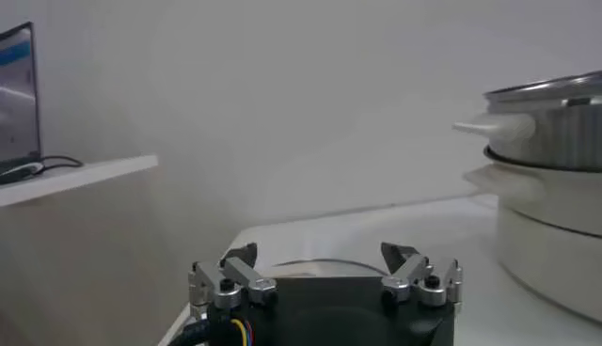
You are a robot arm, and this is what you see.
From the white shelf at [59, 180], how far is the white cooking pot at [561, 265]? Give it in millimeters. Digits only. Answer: 524
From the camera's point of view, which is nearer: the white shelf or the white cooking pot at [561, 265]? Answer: white cooking pot
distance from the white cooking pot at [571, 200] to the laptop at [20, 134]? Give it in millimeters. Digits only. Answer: 776
